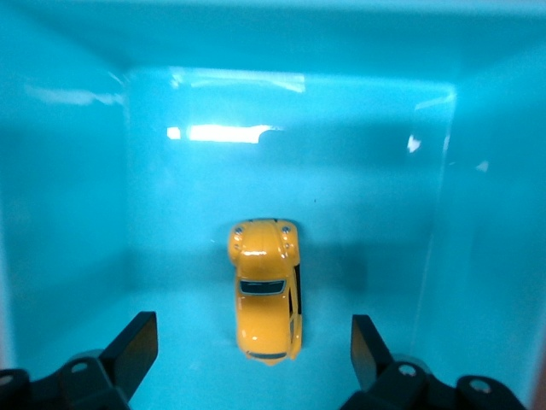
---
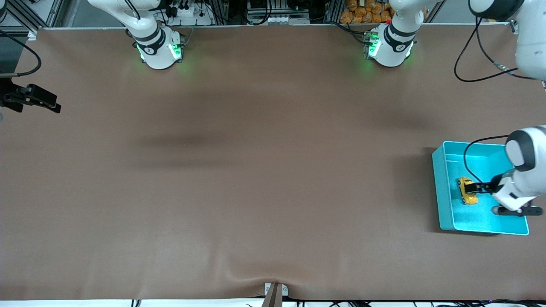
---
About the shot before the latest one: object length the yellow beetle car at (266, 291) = 97 mm
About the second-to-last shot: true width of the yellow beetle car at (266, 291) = 42 mm
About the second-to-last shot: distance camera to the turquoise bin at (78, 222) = 189 mm
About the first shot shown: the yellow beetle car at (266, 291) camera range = 206 mm
